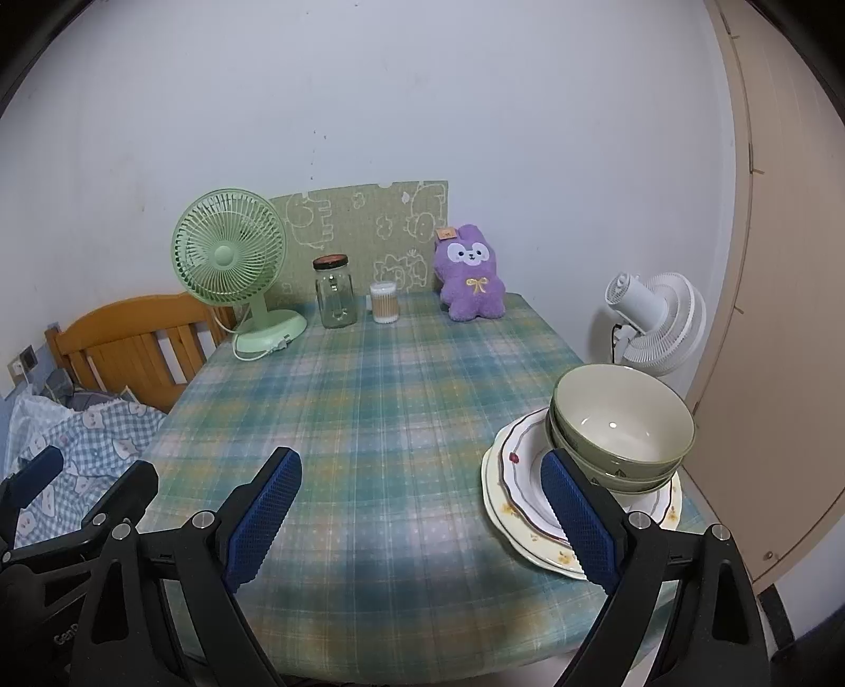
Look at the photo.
(1) If the purple plush toy were pushed straight away from the white fan at (664, 311), which way would it move from the camera's view, left or right?
Solution: left
(2) Which side of the white fan at (664, 311) needs a block so the purple plush toy can't slide sideways into it, left or right, from the camera's view?
Solution: left
(3) Would the purple plush toy need a longer hook than the green desk fan at (230, 242) to pull it in to the camera?
Solution: yes
